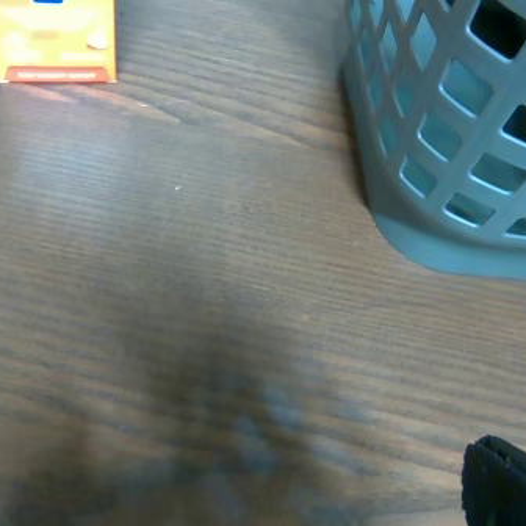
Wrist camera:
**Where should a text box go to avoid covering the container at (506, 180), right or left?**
left

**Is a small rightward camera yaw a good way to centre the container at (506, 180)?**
yes

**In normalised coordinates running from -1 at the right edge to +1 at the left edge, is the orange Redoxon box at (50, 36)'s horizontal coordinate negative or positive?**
positive

